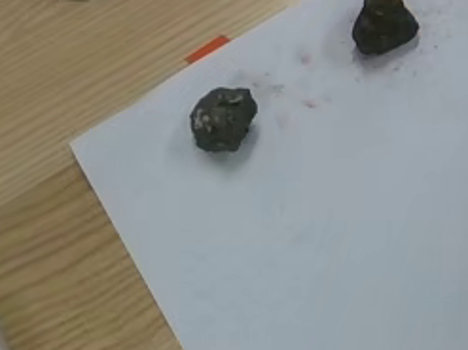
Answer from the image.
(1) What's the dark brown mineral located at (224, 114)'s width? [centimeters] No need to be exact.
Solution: 2
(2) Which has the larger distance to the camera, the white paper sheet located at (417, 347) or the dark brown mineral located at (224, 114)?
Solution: dark brown mineral
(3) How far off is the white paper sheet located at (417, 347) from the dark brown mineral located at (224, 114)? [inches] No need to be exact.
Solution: 4
